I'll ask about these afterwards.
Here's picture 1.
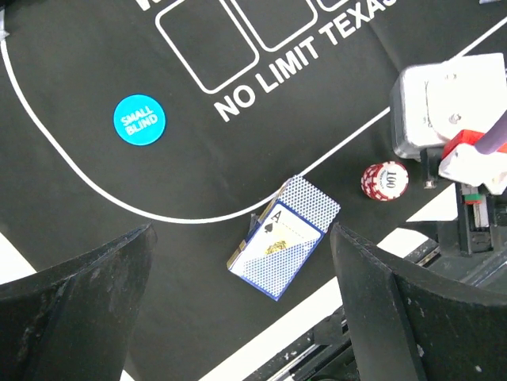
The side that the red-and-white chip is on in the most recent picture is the right.
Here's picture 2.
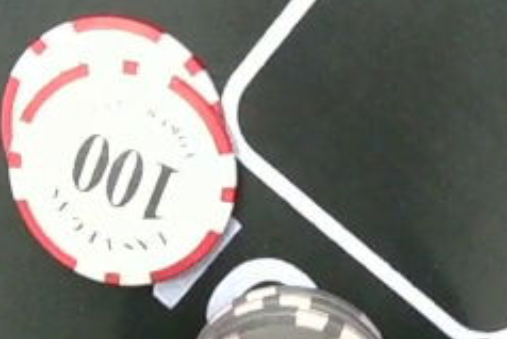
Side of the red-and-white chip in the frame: left.
